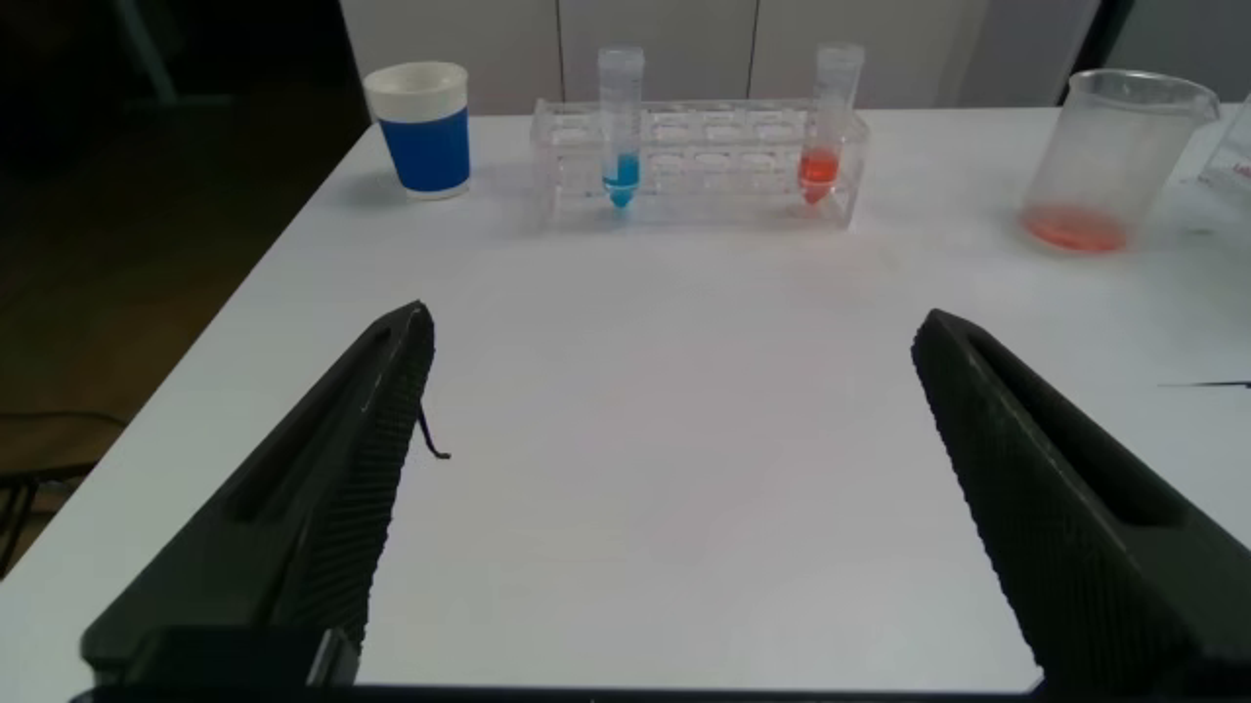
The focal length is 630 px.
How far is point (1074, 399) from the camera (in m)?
0.338
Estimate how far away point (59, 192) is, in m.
2.300
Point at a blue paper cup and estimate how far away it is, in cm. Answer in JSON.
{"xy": [415, 90], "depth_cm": 50.5}
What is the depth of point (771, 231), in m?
0.472
